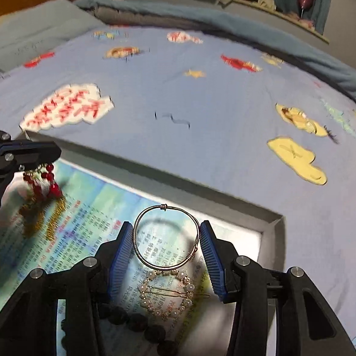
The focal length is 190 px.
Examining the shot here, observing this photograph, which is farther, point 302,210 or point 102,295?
point 302,210

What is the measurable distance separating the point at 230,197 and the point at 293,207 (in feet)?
0.31

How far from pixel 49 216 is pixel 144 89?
250 mm

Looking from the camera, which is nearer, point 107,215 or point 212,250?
point 212,250

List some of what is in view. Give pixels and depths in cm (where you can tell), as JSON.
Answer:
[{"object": "thin silver bangle", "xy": [164, 207]}, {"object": "grey tray", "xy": [272, 221], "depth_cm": 12.9}, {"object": "pearl ring hair clip", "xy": [167, 294]}, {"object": "red-bead tassel earring", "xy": [46, 179], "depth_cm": 14.8}, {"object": "black bead bracelet", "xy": [137, 318]}]

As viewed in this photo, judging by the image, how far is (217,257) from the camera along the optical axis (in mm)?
84

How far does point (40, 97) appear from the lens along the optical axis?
0.26 metres

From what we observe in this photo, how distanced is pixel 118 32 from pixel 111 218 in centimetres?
81.1

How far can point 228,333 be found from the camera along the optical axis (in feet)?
0.32

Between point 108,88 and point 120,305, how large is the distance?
1.047ft

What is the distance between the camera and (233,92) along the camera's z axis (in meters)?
0.32

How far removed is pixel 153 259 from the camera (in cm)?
13.1

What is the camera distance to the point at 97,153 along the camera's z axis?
15.2 centimetres

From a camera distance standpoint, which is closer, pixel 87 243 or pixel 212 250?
pixel 212 250

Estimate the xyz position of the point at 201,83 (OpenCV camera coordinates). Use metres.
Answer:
(0.048, -0.181, 0.324)

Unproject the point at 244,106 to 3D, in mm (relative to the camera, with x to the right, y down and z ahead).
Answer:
(113, -119, 283)

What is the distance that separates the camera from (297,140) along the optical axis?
24.6cm

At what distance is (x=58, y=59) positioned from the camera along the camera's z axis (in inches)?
15.18
